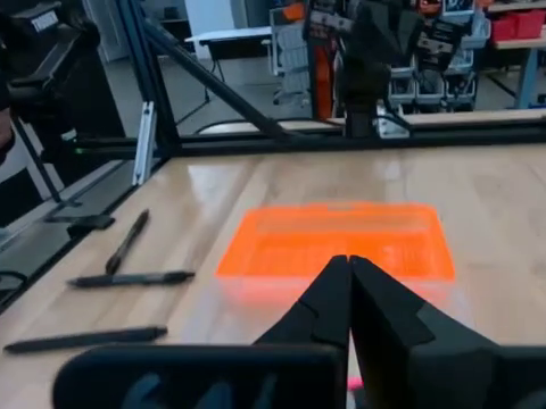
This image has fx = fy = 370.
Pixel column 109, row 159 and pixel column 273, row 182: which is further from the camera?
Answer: Pixel column 109, row 159 is the farther one.
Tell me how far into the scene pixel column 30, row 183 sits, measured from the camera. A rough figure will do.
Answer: Approximately 96 inches.
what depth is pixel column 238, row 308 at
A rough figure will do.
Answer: The camera is 14 inches from pixel column 238, row 308.
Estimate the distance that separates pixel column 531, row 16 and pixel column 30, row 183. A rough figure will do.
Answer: roughly 120 inches
